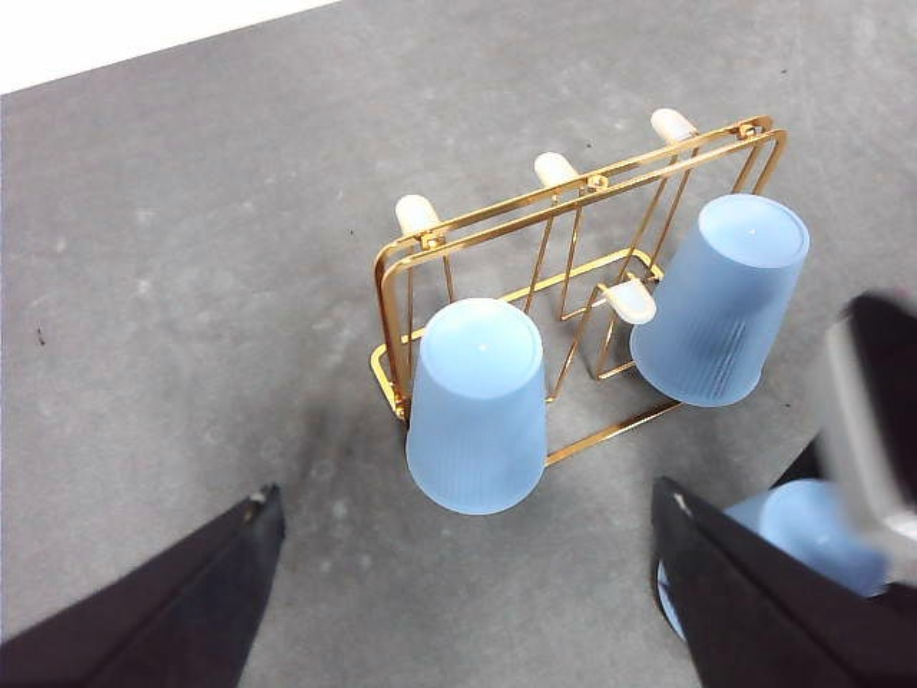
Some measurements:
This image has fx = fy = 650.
The cup @ column 479, row 414: nearer than 34 cm to the end effector's fingertips?
A) Yes B) No
-> A)
